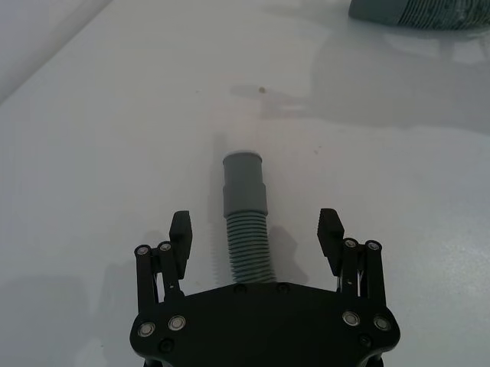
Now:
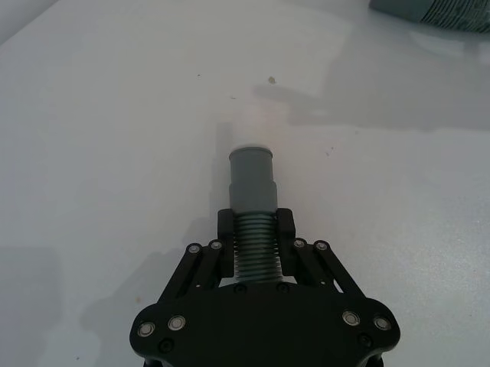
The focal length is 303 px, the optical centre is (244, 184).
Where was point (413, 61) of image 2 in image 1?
[392, 62]
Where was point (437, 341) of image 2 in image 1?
[428, 320]
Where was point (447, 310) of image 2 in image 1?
[436, 291]
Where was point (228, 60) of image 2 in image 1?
[218, 77]
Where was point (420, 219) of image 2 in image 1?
[406, 207]
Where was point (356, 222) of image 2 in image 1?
[344, 214]
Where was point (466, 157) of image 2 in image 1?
[449, 147]
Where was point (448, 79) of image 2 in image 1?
[427, 75]
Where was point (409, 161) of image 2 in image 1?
[392, 155]
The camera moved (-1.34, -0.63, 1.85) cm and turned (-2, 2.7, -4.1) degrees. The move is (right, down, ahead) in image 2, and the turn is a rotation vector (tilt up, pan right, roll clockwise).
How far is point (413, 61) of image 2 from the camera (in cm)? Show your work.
In image 1: (392, 62)
Lens distortion: small
With the camera's turn undone = (392, 62) rotated by (2, -2.7, 4.1) degrees = (385, 63)
Shift in x = 385 − 413 = -28 px
Pixels from centre = 385 − 244 = 141 px
Depth = (focal length × move right − pixels from centre × move ahead) ÷ shift = (303 × (-1.34) − 141 × 1.85) ÷ (-28) = (-406.02 − 260.85) ÷ (-28) = -666.87 ÷ (-28) = 23.8 cm
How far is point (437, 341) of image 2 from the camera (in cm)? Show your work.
In image 1: (428, 320)
Lens distortion: small
With the camera's turn undone = (428, 320) rotated by (2, -2.7, 4.1) degrees = (397, 316)
Shift in x = 397 − 437 = -40 px
Pixels from centre = 397 − 244 = 153 px
Depth = (focal length × move right − pixels from centre × move ahead) ÷ shift = (303 × (-1.34) − 153 × 1.85) ÷ (-40) = (-406.02 − 283.05) ÷ (-40) = -689.07 ÷ (-40) = 17.2 cm
